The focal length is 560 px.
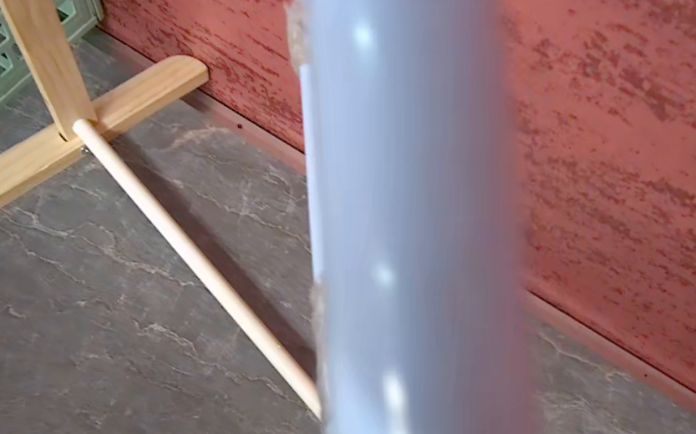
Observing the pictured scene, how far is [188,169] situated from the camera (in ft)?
1.521

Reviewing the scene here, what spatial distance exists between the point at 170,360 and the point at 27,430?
0.313ft

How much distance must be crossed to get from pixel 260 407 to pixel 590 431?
0.796 feet

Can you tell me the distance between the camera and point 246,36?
0.453m

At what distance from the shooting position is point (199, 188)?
1.497 ft

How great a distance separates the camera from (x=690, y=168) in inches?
12.65

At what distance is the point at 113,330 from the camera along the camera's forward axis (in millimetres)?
391

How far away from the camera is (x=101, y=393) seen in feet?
1.210

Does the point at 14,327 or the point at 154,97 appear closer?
the point at 14,327

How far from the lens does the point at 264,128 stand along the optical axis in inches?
20.43

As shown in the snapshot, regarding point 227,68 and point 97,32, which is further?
point 97,32

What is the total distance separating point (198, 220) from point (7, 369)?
0.161m

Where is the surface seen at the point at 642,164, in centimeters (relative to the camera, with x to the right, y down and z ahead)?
(17.5, -2.7, 33.7)

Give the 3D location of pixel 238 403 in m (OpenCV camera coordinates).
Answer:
(-0.076, 0.121, 0.376)

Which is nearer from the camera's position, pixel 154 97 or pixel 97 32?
pixel 154 97

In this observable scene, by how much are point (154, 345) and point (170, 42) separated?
25.3 cm

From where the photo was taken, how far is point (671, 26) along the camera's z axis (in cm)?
28.1

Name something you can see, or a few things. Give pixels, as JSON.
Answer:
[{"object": "hanger", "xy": [400, 163]}]
